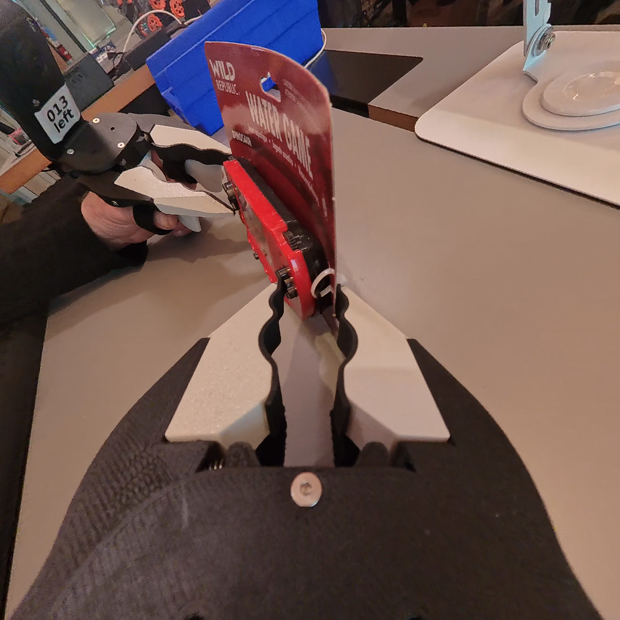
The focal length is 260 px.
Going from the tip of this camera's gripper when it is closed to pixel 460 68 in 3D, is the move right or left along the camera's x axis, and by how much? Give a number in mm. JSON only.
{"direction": "right", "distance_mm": 169}

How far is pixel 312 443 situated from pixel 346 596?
132mm

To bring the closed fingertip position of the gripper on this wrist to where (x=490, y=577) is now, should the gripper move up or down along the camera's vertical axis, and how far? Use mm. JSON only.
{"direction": "down", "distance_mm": 56}

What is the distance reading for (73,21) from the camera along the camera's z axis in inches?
151.99

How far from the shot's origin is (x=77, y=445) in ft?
0.773

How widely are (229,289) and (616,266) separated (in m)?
0.279

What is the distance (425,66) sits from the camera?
321 millimetres

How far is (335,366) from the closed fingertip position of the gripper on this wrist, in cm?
6.4

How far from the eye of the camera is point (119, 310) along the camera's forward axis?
0.316m

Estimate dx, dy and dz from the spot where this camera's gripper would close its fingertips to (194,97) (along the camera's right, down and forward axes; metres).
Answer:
(-0.189, -0.332, 0.272)

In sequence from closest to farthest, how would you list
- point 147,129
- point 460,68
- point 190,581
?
point 190,581
point 147,129
point 460,68

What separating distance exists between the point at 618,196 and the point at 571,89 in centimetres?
11.1

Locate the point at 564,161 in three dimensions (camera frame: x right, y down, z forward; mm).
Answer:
(183, -106, 187)

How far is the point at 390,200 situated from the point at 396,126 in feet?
0.469

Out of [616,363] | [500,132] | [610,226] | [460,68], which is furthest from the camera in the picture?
[460,68]

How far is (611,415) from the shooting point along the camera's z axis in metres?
0.120

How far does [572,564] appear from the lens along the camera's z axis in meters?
0.105

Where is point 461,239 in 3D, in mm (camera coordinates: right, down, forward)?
(112, -52, 192)

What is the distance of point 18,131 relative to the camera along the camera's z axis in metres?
0.638

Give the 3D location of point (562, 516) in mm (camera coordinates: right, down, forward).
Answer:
(108, 89, 112)

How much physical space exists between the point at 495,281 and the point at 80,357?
411 mm

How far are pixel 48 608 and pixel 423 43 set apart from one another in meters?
0.546

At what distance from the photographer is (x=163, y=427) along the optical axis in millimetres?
64

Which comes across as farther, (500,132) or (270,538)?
(500,132)

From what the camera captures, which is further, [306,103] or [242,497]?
[306,103]

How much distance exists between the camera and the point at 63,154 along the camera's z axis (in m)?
0.228

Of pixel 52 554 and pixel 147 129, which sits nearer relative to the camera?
pixel 52 554
